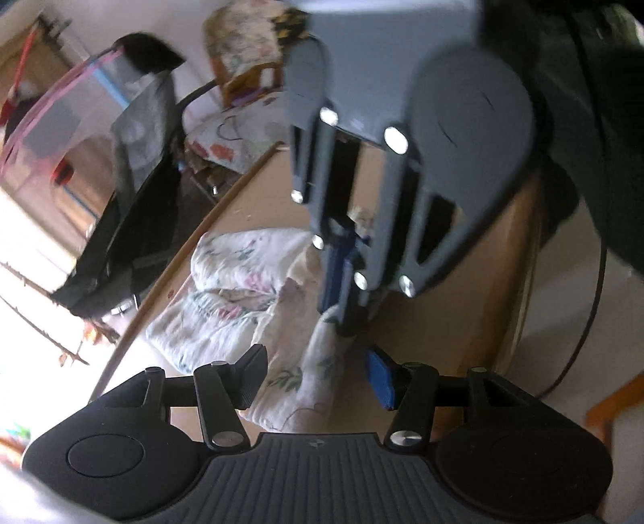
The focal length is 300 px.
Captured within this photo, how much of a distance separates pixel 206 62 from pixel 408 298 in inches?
77.77

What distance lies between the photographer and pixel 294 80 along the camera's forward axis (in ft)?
0.378

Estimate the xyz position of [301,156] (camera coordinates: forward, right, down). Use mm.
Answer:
(138, -8, -60)

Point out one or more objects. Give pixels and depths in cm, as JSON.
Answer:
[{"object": "black bag", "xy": [129, 226], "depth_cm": 66.2}, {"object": "white floral garment", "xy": [246, 298], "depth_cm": 24.6}, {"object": "tan table", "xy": [443, 306], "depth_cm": 18.9}]

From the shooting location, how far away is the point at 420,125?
0.244 ft

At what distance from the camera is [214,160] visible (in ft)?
3.796

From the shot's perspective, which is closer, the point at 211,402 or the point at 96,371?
the point at 211,402

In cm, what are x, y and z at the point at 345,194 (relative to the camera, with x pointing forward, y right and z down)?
(13.8, 1.2, -4.0)

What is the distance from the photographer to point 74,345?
4.895 feet

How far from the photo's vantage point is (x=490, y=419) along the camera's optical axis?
6.3 cm

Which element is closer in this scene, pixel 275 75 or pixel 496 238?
pixel 496 238

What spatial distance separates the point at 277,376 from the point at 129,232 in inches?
27.42

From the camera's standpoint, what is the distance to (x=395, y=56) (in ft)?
0.226

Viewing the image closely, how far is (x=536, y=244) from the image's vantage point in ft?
0.581

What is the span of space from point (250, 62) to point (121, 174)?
732mm

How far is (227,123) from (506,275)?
1108 millimetres

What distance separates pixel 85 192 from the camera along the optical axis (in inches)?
77.03

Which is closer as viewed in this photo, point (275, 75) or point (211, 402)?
point (211, 402)
